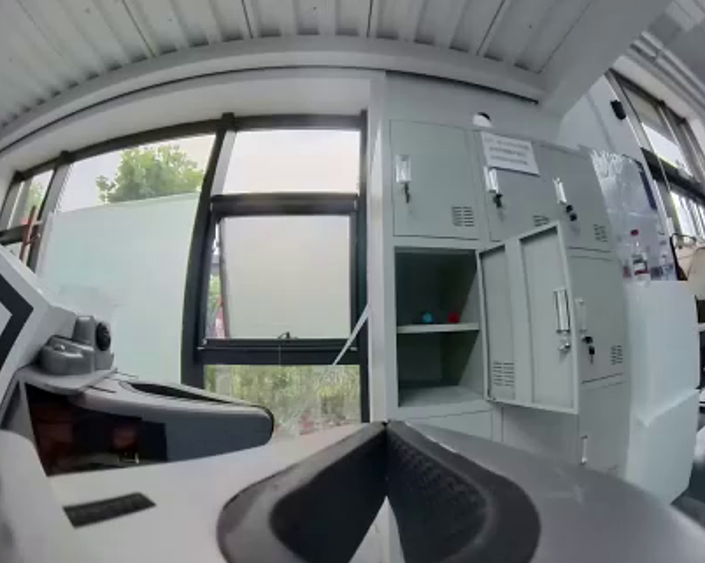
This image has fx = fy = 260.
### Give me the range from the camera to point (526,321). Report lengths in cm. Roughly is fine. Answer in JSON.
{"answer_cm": 53}

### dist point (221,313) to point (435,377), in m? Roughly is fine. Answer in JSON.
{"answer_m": 1.23}

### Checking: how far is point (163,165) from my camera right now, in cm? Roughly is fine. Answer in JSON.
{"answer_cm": 166}

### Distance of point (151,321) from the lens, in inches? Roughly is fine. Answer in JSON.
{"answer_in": 56}

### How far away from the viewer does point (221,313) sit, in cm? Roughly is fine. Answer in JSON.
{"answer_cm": 149}

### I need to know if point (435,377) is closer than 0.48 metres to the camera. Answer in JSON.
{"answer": false}

